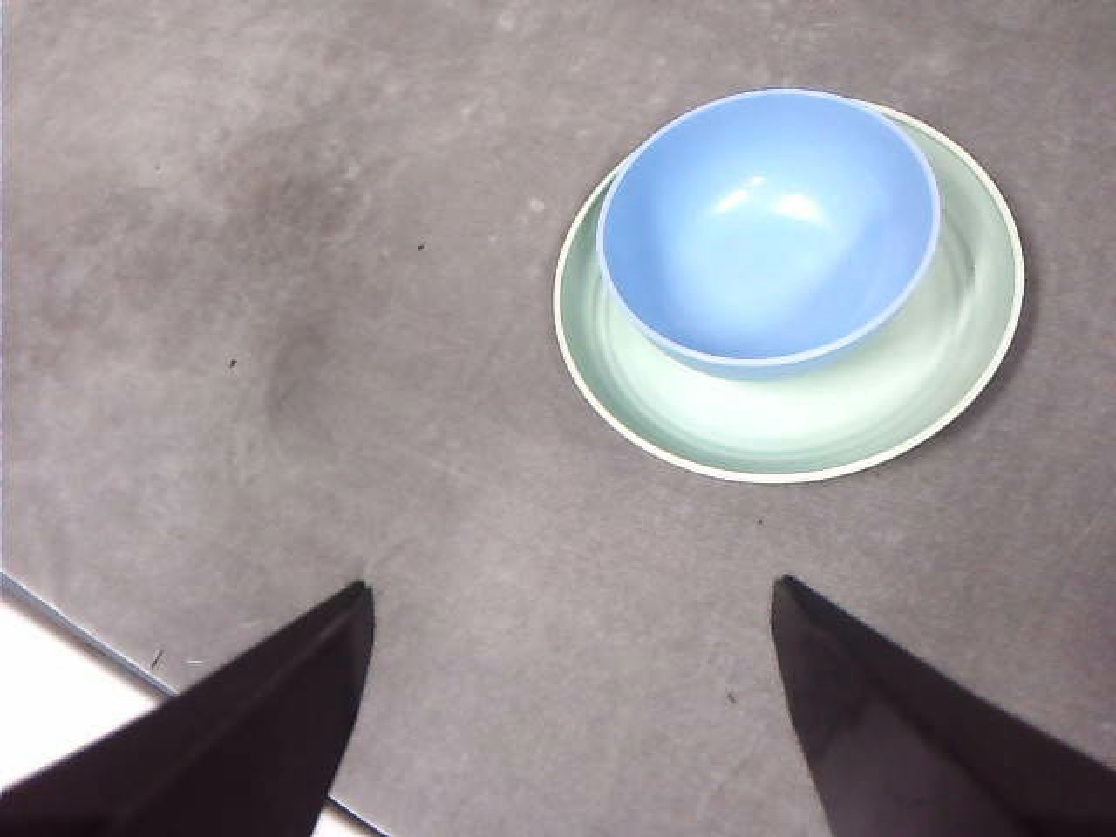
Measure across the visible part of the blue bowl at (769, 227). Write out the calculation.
Physical size ≈ 13.1 cm
Opposite edges: (635, 318), (906, 137)
Size in pixels = √((906 − 635)² + (318 − 137)²) = 326 px
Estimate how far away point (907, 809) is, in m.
0.08
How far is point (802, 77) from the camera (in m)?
0.42
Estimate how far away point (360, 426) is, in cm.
39.8
